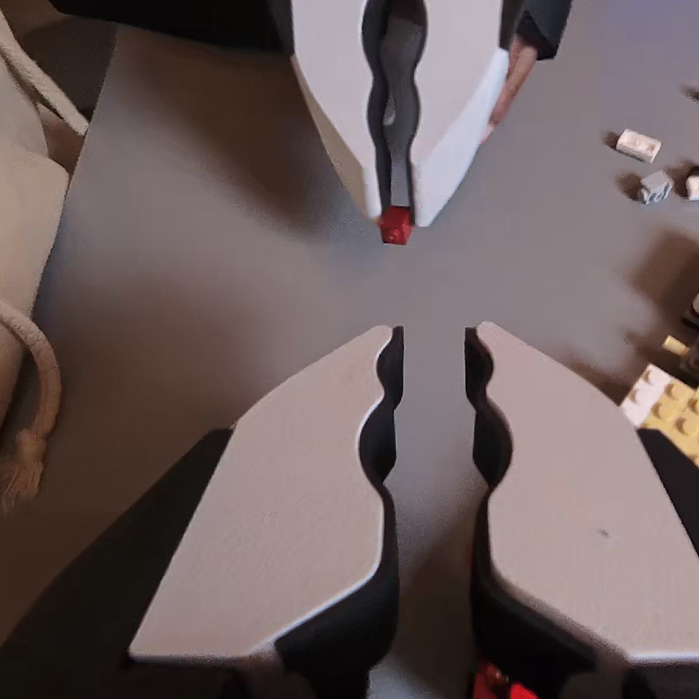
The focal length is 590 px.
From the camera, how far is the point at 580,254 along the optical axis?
0.711 ft

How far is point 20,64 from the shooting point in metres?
0.26

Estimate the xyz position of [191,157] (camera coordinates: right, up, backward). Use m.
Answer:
(-0.064, 0.082, -0.272)

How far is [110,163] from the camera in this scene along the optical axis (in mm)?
277

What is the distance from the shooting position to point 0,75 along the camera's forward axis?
9.85 inches

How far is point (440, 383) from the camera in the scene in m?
0.20

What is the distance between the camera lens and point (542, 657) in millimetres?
65

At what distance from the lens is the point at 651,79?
249 millimetres

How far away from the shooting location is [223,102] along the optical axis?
28.4 centimetres

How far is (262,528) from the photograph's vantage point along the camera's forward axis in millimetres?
80
